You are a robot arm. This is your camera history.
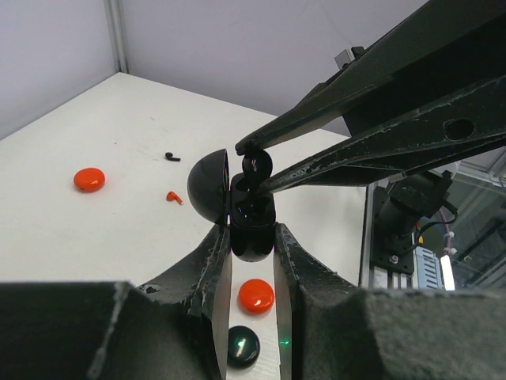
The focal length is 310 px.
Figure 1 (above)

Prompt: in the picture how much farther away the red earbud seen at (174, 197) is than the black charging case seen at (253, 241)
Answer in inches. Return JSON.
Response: {"estimate_in": 16.0}

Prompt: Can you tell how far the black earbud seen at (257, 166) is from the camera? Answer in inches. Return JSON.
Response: {"estimate_in": 5.3}

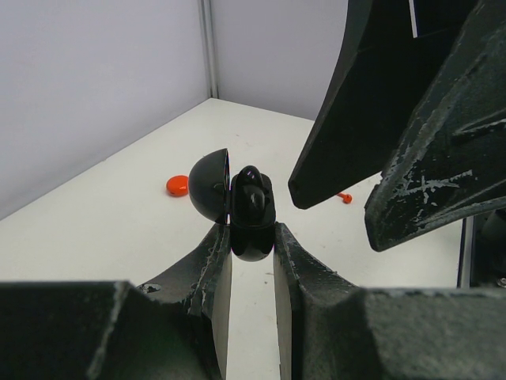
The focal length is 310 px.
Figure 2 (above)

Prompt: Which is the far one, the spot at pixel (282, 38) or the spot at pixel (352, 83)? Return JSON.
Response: {"estimate": "spot at pixel (282, 38)"}

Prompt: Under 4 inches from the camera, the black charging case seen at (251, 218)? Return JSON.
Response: {"estimate": false}

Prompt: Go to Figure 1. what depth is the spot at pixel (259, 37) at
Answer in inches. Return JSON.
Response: {"estimate_in": 28.6}

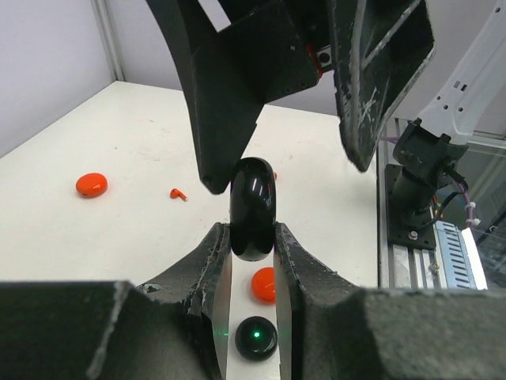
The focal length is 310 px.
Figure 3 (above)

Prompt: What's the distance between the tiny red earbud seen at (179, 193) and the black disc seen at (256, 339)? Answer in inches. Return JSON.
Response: {"estimate_in": 11.0}

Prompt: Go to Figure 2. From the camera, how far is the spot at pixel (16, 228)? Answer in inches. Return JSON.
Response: {"estimate_in": 20.7}

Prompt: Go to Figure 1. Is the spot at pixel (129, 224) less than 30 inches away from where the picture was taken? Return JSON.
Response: {"estimate": true}

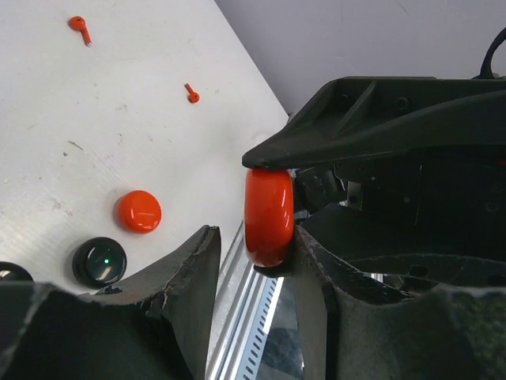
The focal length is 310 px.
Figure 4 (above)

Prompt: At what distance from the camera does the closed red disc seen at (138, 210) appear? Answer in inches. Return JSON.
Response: {"estimate_in": 13.0}

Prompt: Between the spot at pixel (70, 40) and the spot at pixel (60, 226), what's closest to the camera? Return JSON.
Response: {"estimate": "spot at pixel (60, 226)"}

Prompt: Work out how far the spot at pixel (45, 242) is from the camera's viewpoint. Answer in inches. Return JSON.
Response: {"estimate_in": 10.6}

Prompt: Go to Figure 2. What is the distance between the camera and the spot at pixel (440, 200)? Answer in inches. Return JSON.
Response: {"estimate_in": 3.4}

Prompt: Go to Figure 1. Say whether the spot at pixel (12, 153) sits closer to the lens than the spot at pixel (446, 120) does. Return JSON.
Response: {"estimate": false}

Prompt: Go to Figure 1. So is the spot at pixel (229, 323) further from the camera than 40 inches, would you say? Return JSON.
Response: {"estimate": false}

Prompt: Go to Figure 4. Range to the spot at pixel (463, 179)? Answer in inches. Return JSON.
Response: {"estimate_in": 5.8}

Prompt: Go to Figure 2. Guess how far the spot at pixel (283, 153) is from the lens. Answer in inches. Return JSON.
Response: {"estimate_in": 27.3}

